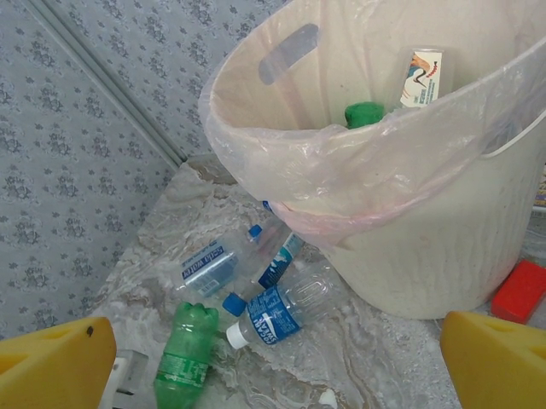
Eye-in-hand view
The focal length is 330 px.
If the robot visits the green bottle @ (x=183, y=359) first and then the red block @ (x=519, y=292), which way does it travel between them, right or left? right
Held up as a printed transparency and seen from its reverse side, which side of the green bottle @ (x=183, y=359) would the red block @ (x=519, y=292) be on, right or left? left
